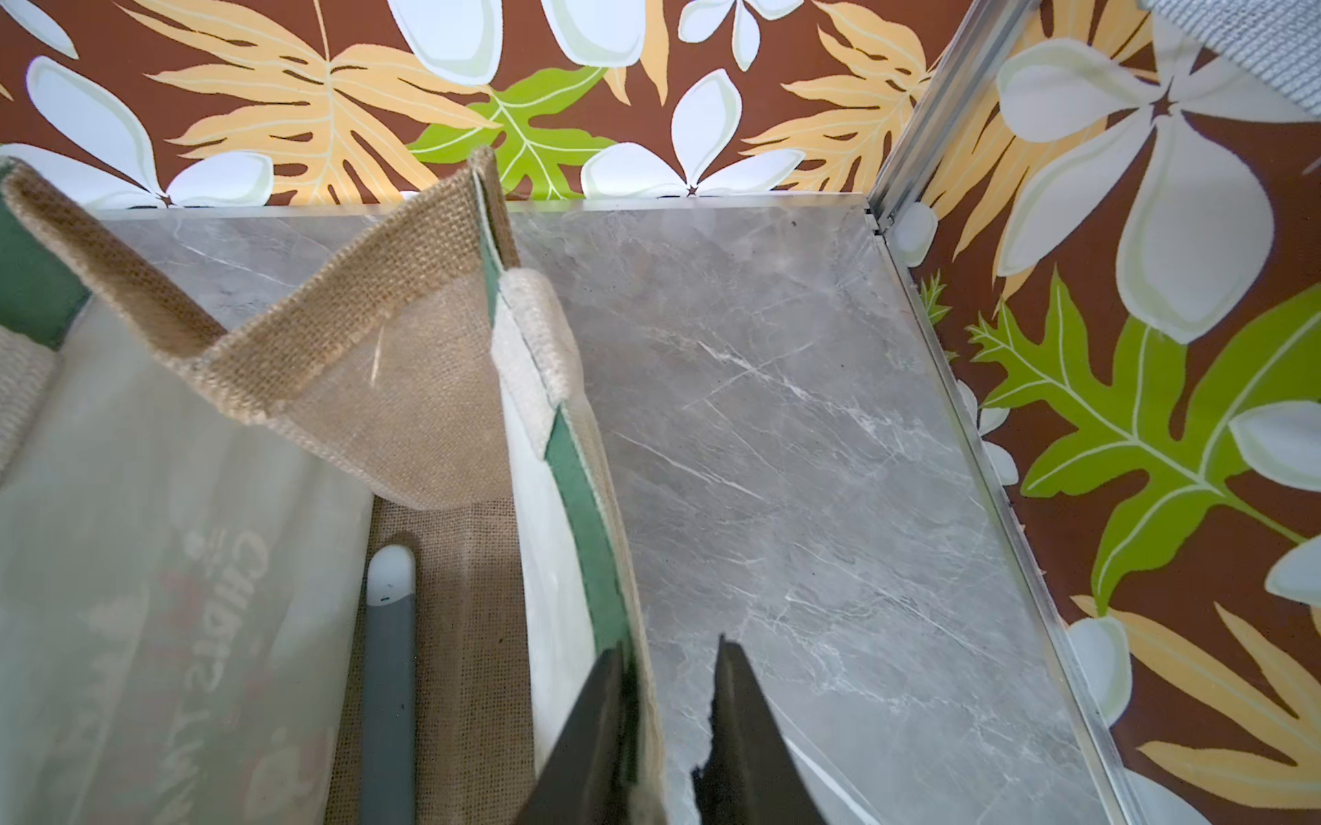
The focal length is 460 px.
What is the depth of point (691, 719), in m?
0.28
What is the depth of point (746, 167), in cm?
48.4
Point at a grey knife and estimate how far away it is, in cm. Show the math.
Location: (391, 680)
Edge pixels: (363, 684), (414, 684)
Size in the image = 414 - 363 = 51 px
Actual size ≈ 2.8 cm
Distance = focal length * actual size / size in the image = 460 * 2.8 / 51 = 25.3 cm
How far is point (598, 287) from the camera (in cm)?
41.9
